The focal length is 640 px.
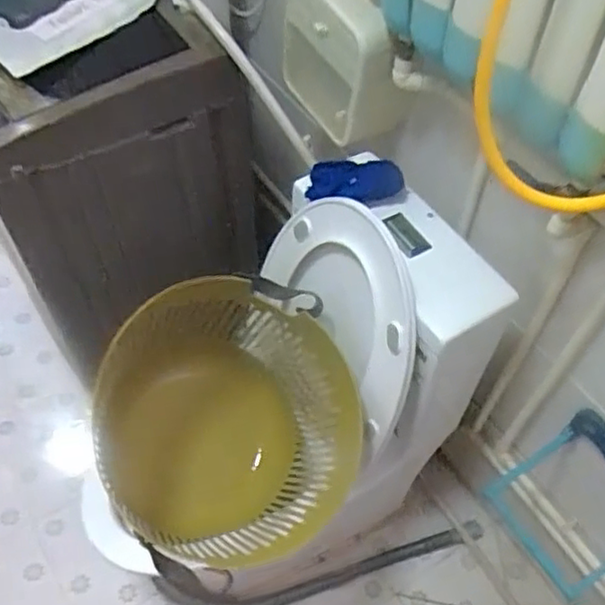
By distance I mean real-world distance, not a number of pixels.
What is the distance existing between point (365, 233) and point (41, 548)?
0.988m

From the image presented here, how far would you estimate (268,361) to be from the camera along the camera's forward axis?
3.780ft

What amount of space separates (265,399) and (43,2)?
0.748 m

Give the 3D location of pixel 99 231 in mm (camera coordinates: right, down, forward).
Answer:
(-369, -127, 1211)

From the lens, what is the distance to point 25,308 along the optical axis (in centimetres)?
174.4

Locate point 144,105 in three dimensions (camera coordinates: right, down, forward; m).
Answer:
(-0.253, -0.315, 1.081)

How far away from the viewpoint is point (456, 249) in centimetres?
94.0

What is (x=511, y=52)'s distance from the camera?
69.4 centimetres

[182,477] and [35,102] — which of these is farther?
[182,477]

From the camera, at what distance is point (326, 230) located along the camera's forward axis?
38.08 inches

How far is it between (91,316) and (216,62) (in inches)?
22.06

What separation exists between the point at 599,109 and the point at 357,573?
1.069m

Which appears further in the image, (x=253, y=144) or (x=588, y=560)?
(x=253, y=144)

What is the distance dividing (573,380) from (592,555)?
363 mm

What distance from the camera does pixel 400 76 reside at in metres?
0.948

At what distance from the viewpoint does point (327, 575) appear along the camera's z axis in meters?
1.352

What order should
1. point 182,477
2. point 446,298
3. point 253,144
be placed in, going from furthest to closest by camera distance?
point 253,144, point 182,477, point 446,298

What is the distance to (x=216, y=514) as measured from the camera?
106.9 cm

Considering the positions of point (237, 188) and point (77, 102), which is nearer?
point (77, 102)

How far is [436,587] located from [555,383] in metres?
0.614

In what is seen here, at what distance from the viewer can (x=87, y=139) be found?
41.55 inches

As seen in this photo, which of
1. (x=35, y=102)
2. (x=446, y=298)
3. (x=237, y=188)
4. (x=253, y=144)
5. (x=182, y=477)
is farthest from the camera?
(x=237, y=188)

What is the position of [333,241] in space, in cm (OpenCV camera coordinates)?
(4.8, -8.9, 96.3)
